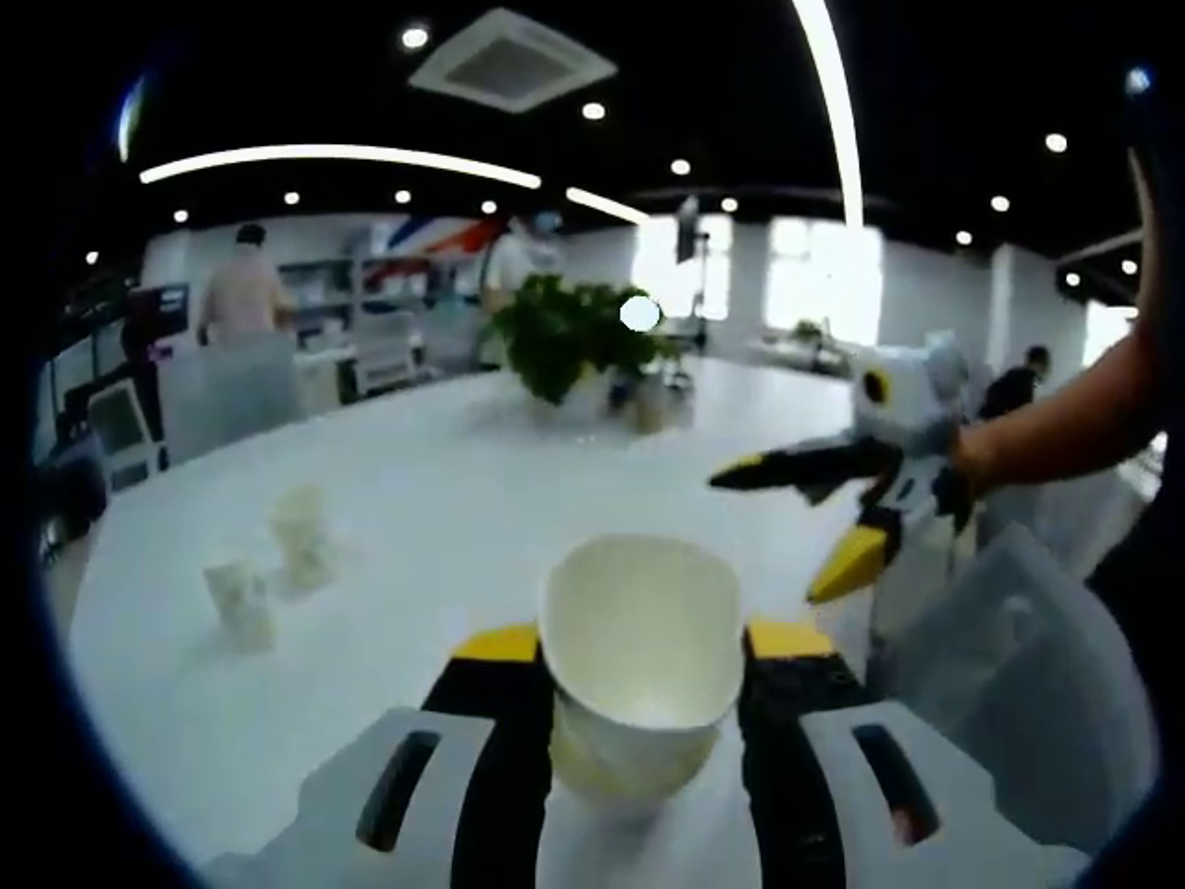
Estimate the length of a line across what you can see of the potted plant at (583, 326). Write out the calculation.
Actual size ≈ 28.3 cm
Endpoints: (520, 381), (630, 287)
Size in pixels = √((630 - 520)² + (381 - 287)²) = 145 px
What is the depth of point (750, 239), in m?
4.853
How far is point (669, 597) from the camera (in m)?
0.120
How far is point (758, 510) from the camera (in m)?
0.489
